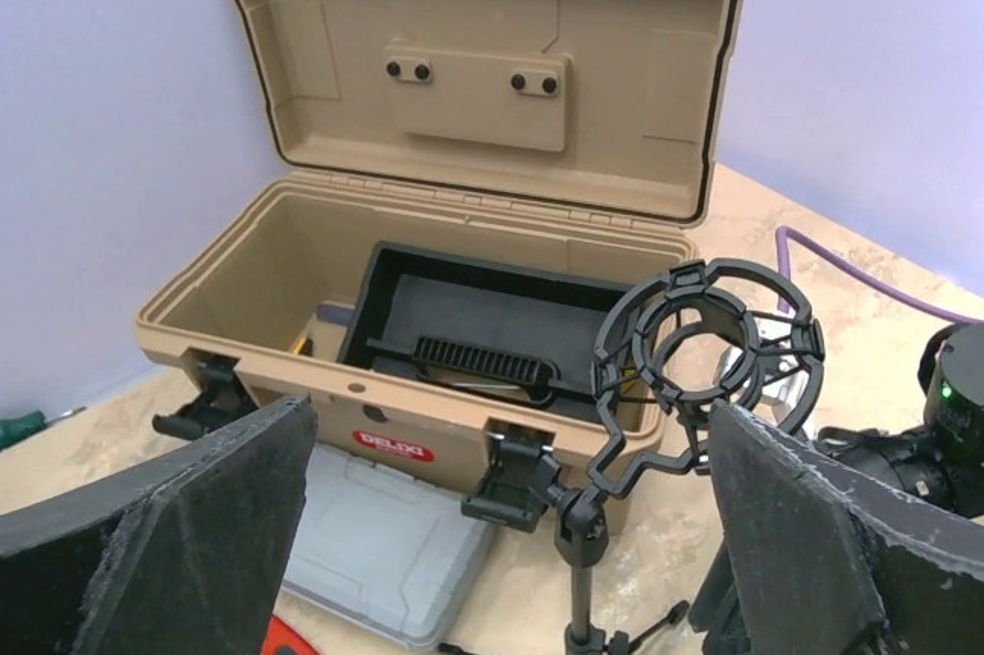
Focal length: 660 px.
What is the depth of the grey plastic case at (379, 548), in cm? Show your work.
Actual size: about 12.0 cm
Edge pixels: (348, 619), (412, 477)
Apparent size = sqrt((412 - 348)^2 + (619 - 477)^2) = 156 px
Distance = focal length * actual size / apparent size = 660 * 12.0 / 156 = 50.8 cm
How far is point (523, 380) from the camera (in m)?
0.597
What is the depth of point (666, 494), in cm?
60.5
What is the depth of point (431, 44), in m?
0.588
